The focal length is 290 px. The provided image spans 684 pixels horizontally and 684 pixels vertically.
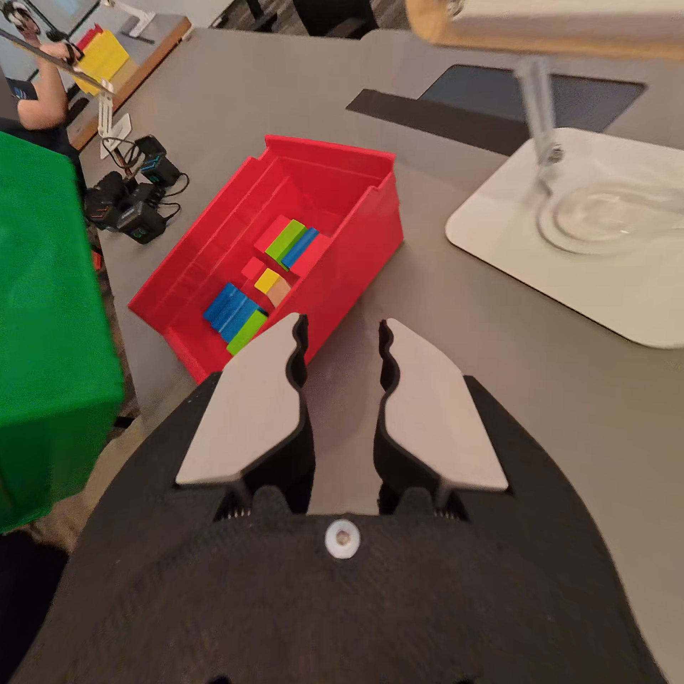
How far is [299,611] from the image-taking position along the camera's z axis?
0.041m

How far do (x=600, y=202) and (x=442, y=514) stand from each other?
32.4 centimetres

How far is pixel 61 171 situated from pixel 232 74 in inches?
35.87

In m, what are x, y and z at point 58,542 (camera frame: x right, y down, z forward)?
(-0.363, 0.256, 0.368)

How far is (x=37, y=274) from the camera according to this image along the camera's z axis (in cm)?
15.0

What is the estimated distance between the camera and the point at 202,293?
1.295 ft

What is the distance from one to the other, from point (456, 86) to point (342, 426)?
1.604 feet

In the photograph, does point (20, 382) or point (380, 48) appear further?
point (380, 48)

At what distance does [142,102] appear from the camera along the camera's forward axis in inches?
45.02

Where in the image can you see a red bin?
[333,296]

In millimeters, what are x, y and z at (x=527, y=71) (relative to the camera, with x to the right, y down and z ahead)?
(126, -185, 196)

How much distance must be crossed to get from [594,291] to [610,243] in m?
0.045

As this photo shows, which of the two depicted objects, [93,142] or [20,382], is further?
[93,142]

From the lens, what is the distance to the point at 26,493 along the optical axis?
196 mm

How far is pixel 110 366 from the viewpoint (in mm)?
153

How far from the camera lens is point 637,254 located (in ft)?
0.768

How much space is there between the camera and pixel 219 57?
0.938m
